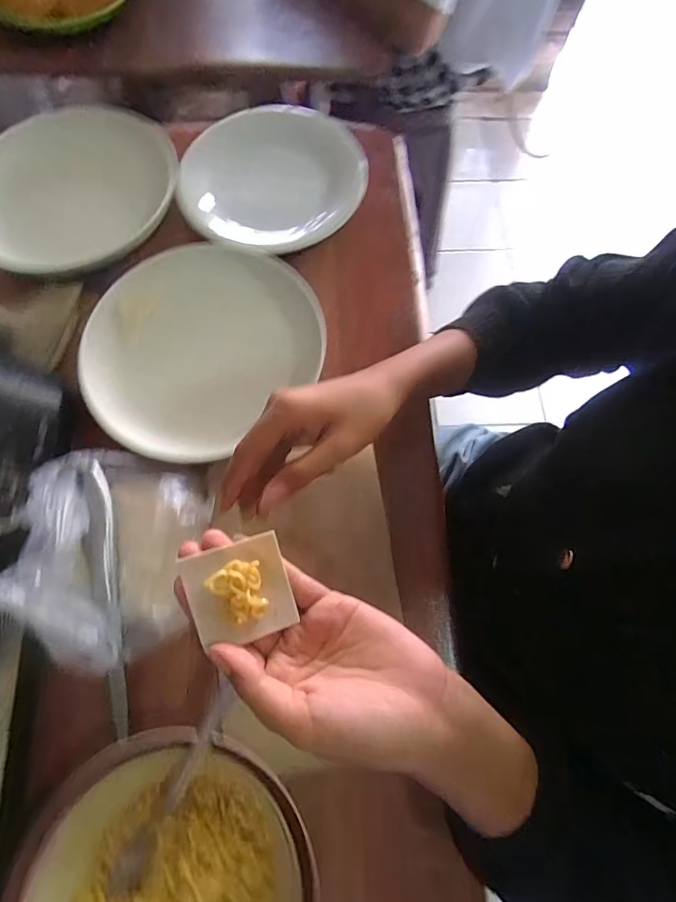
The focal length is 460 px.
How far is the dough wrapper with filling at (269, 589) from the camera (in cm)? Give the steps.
Edge pixels: (188, 609), (288, 579)
Physical size ≈ 5.2 cm
Size in pixels = √((288 − 188)² + (609 − 579)²) = 104 px
Depth = focal length × physical size / size in pixels = 460 × 5.2 / 104 = 23.0 cm
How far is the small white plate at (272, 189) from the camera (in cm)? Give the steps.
Edge pixels: (176, 181), (368, 181)
Physical size ≈ 20.7 cm
Size in pixels = 368 − 176 = 192 px
Depth = focal length × physical size / size in pixels = 460 × 20.7 / 192 = 49.6 cm
